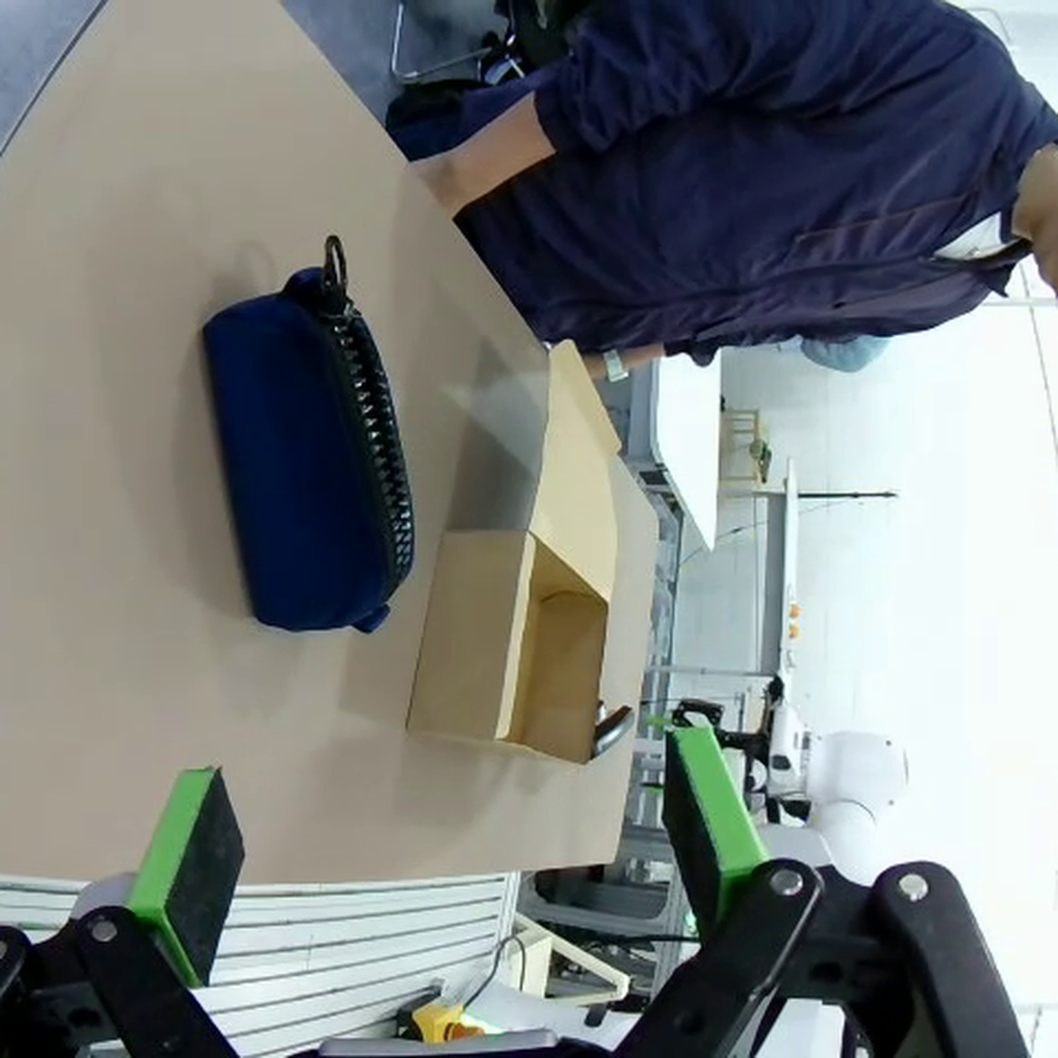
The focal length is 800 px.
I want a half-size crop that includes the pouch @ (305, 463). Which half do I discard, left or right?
right
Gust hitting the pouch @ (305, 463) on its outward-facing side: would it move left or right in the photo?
right
